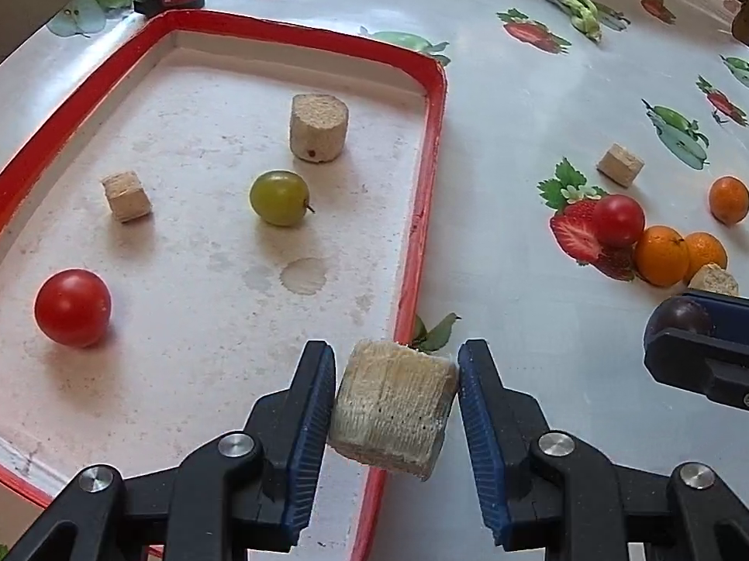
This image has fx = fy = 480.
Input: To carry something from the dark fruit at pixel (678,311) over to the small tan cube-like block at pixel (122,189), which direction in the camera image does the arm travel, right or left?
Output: left
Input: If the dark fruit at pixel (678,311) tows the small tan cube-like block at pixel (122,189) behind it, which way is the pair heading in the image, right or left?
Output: right
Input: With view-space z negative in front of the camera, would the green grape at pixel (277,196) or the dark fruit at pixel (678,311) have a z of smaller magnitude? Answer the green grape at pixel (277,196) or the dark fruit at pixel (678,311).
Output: the dark fruit
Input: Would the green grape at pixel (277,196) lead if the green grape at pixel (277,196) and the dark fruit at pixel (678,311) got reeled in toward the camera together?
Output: no
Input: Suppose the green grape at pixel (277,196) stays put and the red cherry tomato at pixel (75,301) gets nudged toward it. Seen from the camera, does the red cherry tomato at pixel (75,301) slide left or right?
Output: right
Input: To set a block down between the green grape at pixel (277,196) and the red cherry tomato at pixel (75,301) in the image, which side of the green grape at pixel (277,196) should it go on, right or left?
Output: left
